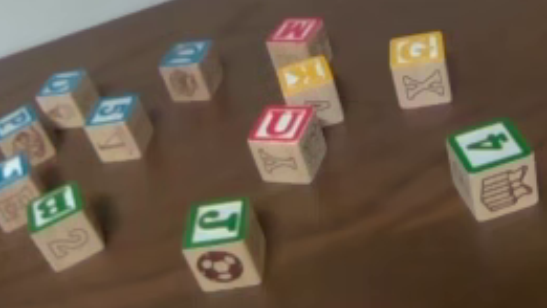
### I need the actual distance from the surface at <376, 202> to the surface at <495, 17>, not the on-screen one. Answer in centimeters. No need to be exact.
Best guess: 17 centimeters.

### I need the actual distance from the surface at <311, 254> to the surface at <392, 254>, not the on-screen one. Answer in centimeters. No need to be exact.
Best guess: 4 centimeters.

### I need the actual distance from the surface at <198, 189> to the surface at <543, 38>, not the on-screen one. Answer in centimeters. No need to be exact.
Best guess: 23 centimeters.

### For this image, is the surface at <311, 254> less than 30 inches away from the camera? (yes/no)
Yes

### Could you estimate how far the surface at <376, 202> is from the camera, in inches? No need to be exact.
14 inches from the camera.

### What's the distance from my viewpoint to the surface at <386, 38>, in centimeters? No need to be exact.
I'd say 46 centimeters.

